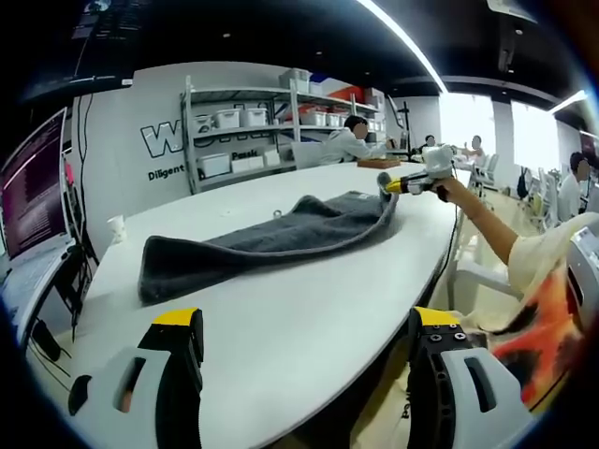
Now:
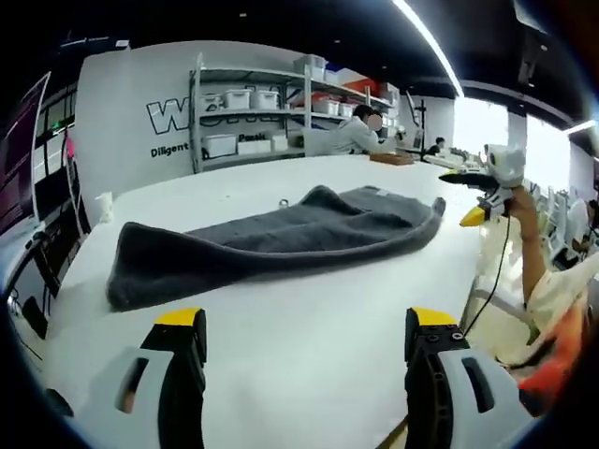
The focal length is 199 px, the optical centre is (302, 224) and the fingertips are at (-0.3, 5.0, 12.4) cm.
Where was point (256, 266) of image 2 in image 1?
[255, 263]
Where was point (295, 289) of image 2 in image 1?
[288, 279]
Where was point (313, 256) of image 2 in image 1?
[300, 253]
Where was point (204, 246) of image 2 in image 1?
[214, 250]
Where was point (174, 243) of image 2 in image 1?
[190, 250]
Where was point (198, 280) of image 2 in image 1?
[213, 275]
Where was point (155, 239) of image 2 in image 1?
[175, 248]
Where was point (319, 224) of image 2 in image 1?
[306, 225]
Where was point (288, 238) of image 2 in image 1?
[281, 238]
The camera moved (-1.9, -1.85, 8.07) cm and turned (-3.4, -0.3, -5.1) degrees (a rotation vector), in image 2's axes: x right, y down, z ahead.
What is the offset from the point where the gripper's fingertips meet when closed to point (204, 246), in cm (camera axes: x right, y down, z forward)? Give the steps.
In image 1: (214, 250)
Lens distortion: too large to triangulate
Depth ≈ 22.2 cm
Right of the camera ≈ -12.0 cm
Down from the camera ≈ 2.7 cm
From the fingertips = (right, down, depth) - fingertips = (-12.0, 2.7, 22.2) - (-0.3, 5.0, 12.4) = (-11.7, -2.3, 9.8) cm
Between the fingers? no
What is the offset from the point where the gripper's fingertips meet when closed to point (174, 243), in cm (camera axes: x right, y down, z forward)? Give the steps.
In image 1: (190, 250)
Lens distortion: too large to triangulate
Depth ≈ 21.9 cm
Right of the camera ≈ -16.7 cm
Down from the camera ≈ 2.5 cm
From the fingertips = (right, down, depth) - fingertips = (-16.7, 2.5, 21.9) - (-0.3, 5.0, 12.4) = (-16.4, -2.5, 9.5) cm
Between the fingers? no
